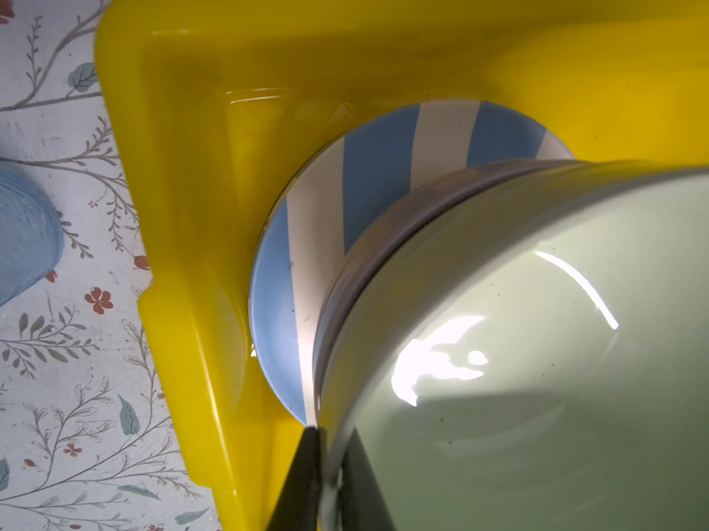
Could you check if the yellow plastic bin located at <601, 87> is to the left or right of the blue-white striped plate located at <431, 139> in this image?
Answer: right
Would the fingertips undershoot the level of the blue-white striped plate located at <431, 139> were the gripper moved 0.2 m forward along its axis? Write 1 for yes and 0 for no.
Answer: 0
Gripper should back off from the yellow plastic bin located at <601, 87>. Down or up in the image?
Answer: down
